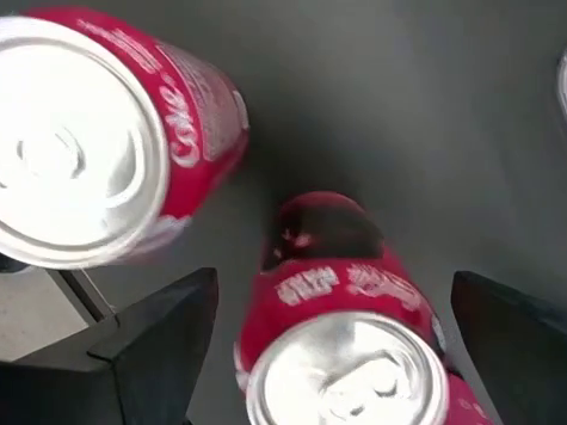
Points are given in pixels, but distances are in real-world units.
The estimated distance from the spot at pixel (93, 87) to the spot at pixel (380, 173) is 6.2 inches.
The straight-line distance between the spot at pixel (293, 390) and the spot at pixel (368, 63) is 6.3 inches.
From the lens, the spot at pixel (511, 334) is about 3.1 inches away.
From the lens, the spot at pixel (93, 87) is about 3.6 inches away.
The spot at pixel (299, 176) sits 8.6 inches from the camera.
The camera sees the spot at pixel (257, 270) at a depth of 9.2 inches.
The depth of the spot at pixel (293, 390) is 4.7 inches.
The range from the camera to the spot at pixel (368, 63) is 7.9 inches.
